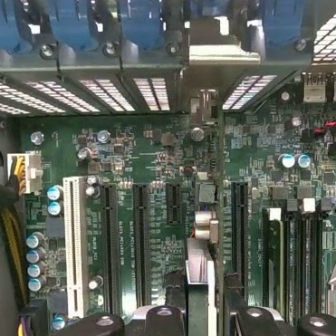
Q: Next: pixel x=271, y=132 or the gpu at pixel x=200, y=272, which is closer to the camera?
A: the gpu at pixel x=200, y=272
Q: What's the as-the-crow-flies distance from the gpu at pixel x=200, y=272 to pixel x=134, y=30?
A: 8.9 centimeters
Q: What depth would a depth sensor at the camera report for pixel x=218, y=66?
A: 11.7 centimeters
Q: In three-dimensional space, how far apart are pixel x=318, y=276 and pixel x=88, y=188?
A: 15.4 centimeters
